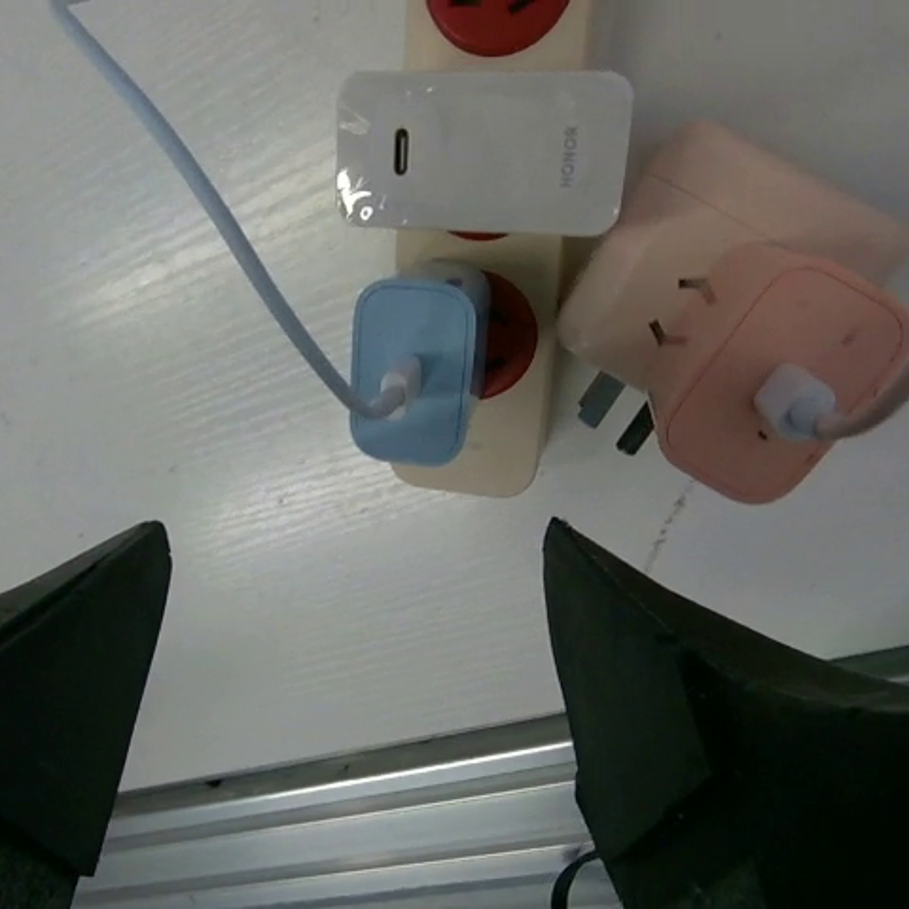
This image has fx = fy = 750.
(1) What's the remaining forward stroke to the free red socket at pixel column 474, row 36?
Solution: 11.6 centimeters
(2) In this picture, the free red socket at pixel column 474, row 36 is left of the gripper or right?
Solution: right
